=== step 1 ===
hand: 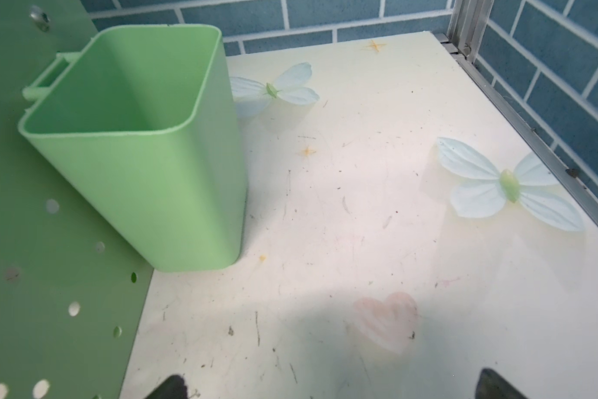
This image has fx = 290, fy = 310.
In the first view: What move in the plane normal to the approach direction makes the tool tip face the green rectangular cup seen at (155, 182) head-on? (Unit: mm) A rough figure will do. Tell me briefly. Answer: Approximately 70mm left and 45mm up.
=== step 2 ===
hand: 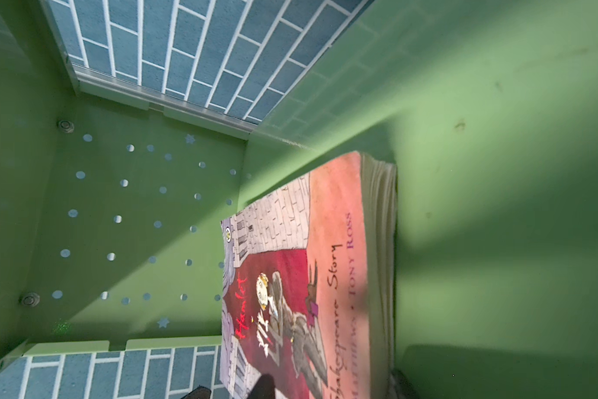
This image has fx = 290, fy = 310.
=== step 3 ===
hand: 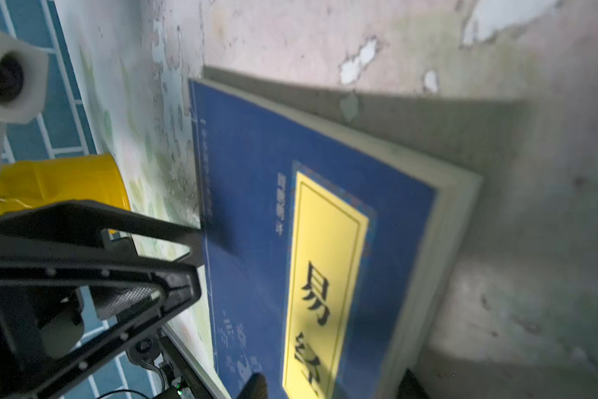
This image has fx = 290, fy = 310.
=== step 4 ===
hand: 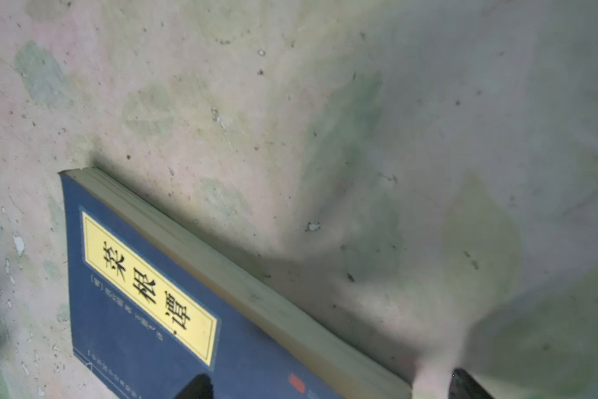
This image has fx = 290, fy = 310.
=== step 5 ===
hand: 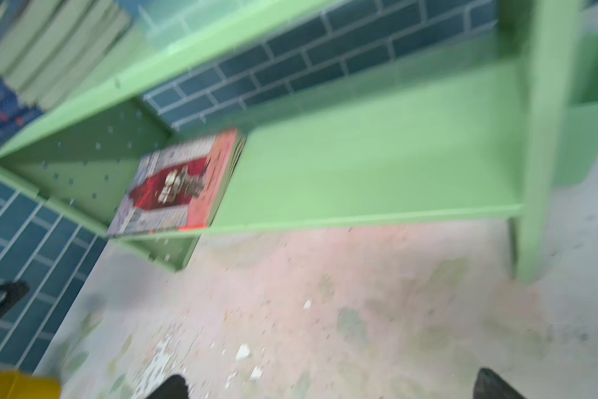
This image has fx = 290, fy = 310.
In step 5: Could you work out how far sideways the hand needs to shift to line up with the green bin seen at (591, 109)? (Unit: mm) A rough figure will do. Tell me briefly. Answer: About 208mm right, I think.
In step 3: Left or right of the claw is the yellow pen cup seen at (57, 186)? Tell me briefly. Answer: Left.
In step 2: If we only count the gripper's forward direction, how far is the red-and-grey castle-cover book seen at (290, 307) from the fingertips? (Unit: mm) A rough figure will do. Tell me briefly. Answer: The red-and-grey castle-cover book seen at (290, 307): 46mm.
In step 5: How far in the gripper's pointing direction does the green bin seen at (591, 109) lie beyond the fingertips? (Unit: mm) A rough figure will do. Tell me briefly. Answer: Roughly 174mm.
